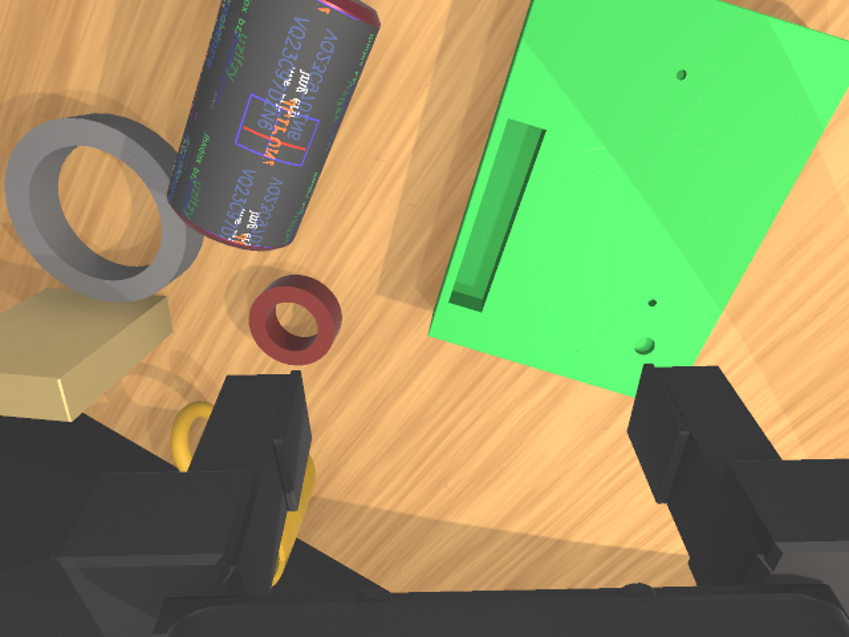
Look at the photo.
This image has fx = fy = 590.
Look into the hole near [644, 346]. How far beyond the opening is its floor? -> 4 mm
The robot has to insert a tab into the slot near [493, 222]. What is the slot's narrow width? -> 18 mm
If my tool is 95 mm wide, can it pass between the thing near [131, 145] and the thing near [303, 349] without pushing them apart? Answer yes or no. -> no
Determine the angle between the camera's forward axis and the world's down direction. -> 26 degrees
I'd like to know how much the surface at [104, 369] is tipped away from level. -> 90 degrees
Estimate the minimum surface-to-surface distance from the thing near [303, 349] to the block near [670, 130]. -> 57 mm
